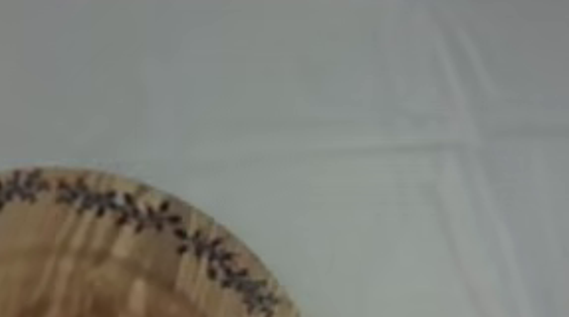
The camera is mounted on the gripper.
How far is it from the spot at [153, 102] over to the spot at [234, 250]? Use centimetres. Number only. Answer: 13.3
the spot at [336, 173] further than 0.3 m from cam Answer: yes
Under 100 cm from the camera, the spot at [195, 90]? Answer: yes
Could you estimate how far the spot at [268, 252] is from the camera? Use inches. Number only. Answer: 21.1
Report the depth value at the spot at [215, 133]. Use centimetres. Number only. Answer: 57.8
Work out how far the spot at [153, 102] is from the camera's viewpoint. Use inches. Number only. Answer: 22.5
